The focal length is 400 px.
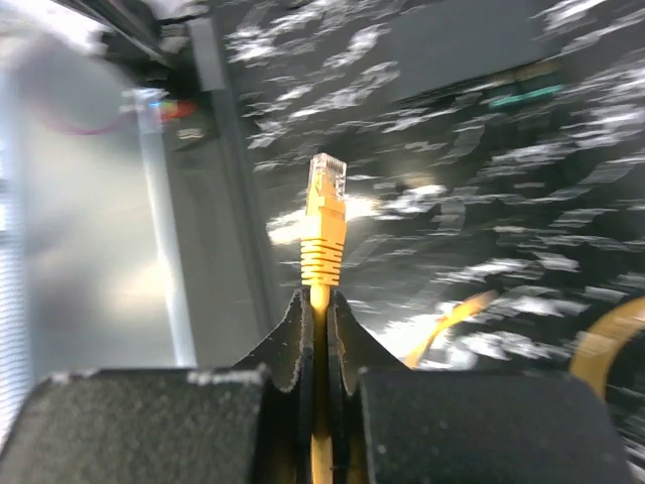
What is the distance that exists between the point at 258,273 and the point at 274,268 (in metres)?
0.024

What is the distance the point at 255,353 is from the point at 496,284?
1.201 feet

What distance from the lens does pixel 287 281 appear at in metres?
0.489

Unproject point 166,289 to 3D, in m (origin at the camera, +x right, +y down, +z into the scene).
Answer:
(-0.225, 0.061, 0.555)

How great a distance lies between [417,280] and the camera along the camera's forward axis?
0.430 m

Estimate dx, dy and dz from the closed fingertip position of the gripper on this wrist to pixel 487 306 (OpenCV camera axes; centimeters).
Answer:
(16.6, 4.1, 25.1)

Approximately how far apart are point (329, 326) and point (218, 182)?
1.569 ft

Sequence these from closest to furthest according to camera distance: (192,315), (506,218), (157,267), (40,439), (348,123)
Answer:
(40,439), (506,218), (348,123), (192,315), (157,267)

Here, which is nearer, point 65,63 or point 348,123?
point 348,123

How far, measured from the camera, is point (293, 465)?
2.49 inches

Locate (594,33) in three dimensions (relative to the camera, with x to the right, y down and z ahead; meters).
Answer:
(0.270, -0.215, 0.395)

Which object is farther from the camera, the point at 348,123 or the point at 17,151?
the point at 17,151

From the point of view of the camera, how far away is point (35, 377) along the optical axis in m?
0.637

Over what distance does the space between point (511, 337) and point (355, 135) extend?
28.4cm

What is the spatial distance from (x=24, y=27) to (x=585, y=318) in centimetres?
105.9

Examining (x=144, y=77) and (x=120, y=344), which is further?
(x=120, y=344)

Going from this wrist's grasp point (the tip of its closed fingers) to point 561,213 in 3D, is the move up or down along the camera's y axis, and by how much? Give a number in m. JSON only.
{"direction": "up", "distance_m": 0.052}

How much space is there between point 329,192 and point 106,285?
58.7 cm

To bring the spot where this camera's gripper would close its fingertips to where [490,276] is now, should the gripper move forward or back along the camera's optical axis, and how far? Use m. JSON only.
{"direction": "forward", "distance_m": 0.254}

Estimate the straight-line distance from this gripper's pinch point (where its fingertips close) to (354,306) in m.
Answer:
0.310

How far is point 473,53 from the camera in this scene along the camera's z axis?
0.413m

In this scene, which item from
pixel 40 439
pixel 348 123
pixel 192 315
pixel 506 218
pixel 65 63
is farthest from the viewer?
pixel 65 63

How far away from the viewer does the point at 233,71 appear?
56.4cm

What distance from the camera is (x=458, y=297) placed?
1.352 ft

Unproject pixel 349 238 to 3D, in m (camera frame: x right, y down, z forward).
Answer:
(0.027, -0.009, 0.465)

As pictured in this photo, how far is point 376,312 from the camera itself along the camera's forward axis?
0.442m

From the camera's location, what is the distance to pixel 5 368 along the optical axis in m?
0.668
